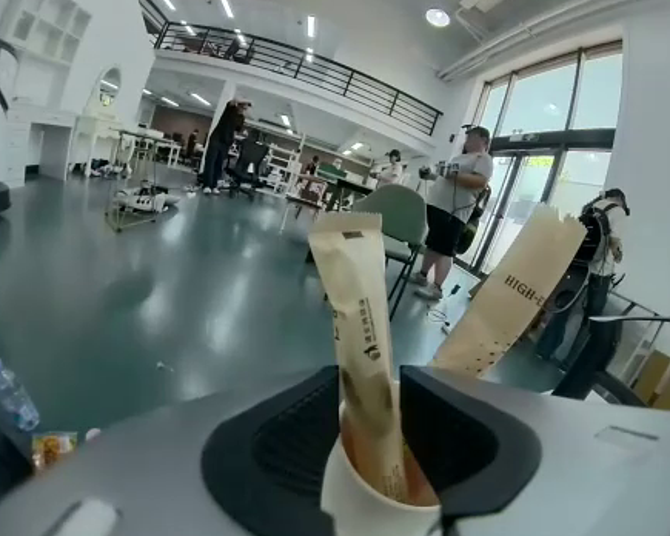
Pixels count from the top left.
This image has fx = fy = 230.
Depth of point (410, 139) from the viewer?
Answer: About 527 centimetres.
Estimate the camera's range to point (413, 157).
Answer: About 615 centimetres.
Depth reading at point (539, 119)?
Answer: About 255 centimetres.
